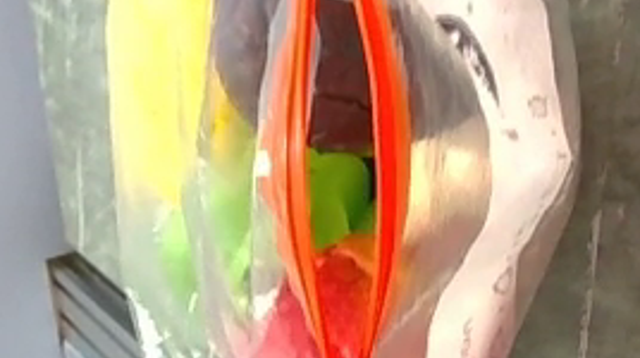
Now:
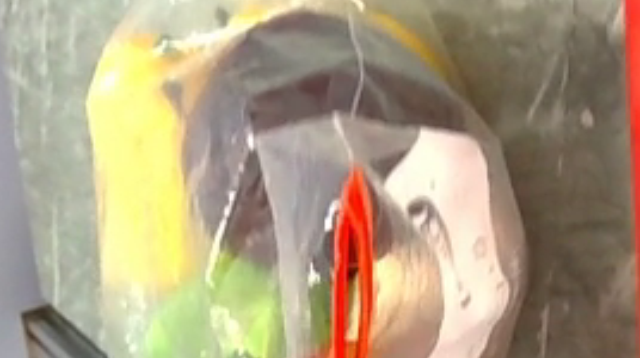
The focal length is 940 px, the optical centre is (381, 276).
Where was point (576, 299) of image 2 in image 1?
[632, 203]
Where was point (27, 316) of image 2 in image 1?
[52, 263]
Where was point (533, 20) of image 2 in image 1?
out of view
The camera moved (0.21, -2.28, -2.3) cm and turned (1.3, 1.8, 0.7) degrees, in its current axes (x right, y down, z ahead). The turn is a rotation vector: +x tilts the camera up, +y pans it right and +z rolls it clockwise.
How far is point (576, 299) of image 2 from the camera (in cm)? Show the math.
Match in image 1: (632, 203)
Lens distortion: small
With the camera's turn undone = (632, 203) rotated by (-1.3, -1.8, -0.7) degrees = (599, 222)
Shift in y = 222 − 299 = -77 px
Pixels from centre = 222 − 276 = -54 px
Depth = (focal length × move down − pixels from centre × move ahead) ÷ shift = (940 × (-2.28) − (-54) × (-2.3)) ÷ (-77) = (-2143.2 − 124.2) ÷ (-77) = -2267.4 ÷ (-77) = 29.4 cm
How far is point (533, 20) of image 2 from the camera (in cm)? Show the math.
Match in image 1: out of view, so can't triangulate
Depth ≈ 27.7 cm
